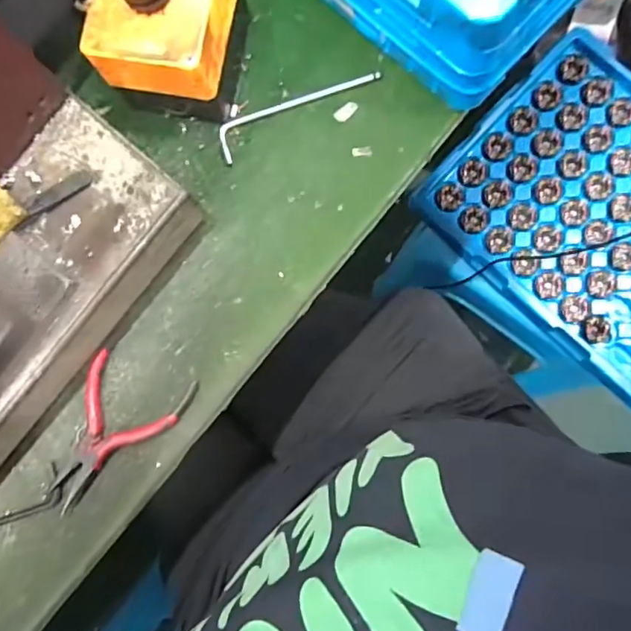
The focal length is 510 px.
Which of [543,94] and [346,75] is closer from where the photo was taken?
[346,75]

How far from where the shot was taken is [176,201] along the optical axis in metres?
0.300

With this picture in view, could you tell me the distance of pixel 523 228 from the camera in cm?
60.7

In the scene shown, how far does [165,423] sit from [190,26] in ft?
0.765

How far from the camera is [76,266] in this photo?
0.300 meters

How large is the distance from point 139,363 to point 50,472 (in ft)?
0.319

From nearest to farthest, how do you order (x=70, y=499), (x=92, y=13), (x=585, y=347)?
(x=92, y=13)
(x=70, y=499)
(x=585, y=347)

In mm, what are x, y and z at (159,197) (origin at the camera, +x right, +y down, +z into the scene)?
(-90, -67, 300)

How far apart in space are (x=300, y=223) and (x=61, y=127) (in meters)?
0.153

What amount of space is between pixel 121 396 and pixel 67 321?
7.1 centimetres

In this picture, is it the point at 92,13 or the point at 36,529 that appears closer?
the point at 92,13

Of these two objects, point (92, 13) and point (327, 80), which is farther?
point (327, 80)

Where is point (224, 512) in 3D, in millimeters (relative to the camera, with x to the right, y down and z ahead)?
(-95, 205, 516)

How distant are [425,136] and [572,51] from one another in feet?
1.307

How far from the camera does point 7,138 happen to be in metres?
0.300

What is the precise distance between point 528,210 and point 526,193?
0.020m

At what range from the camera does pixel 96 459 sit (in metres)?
0.330

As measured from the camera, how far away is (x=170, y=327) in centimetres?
34.3

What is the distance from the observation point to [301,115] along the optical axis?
1.142 ft

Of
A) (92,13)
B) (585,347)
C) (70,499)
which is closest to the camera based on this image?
(92,13)

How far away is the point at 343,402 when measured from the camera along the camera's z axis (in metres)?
0.466

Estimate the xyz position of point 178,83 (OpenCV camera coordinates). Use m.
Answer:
(-0.081, -0.134, 0.309)

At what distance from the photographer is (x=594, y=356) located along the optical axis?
0.577m
